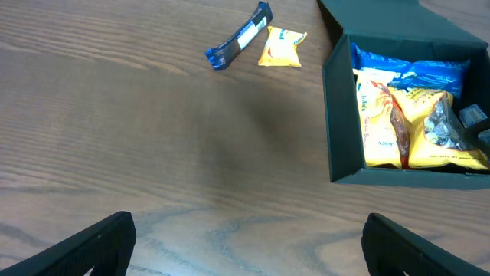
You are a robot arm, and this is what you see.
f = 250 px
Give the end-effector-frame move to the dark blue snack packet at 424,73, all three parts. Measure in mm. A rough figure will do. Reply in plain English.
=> I'd say 237 millimetres to the right, 5 millimetres up and 263 millimetres forward.
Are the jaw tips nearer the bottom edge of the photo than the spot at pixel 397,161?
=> Yes.
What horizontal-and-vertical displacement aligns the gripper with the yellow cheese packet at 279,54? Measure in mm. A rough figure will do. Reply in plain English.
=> Correction is 48 millimetres to the right and 22 millimetres up.
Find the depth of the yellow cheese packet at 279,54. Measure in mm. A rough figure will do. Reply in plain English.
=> Around 365 millimetres.
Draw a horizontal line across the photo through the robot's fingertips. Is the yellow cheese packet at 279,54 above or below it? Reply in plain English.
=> In the photo, the yellow cheese packet at 279,54 is above the robot's fingertips.
